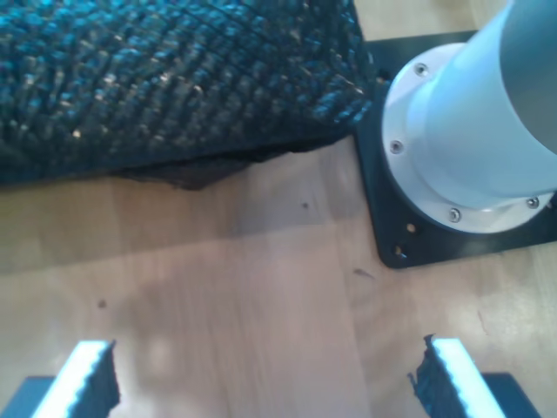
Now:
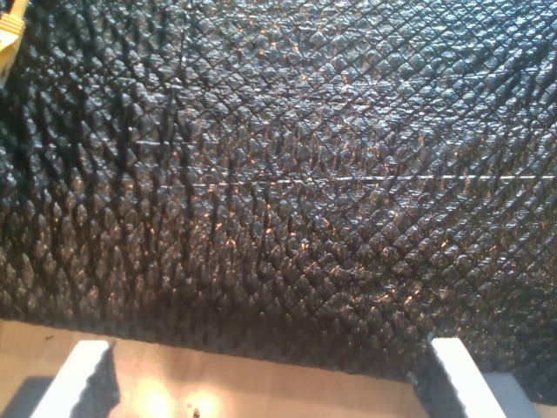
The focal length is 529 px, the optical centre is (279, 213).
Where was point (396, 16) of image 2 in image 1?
out of view
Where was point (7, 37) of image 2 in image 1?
out of view
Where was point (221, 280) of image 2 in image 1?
out of view
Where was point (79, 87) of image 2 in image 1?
out of view
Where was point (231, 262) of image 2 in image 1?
out of view
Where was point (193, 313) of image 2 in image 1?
out of view
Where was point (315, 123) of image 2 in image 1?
out of view
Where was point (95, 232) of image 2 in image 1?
out of view
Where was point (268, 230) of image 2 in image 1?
out of view
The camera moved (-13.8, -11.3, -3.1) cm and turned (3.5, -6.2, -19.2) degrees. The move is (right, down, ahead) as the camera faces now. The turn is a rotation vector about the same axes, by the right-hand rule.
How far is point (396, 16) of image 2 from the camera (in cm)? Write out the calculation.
In image 1: out of view, so can't triangulate
Depth by eye: about 30.2 cm
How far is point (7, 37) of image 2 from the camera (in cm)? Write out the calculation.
In image 1: out of view, so can't triangulate
Depth by eye: about 26.2 cm
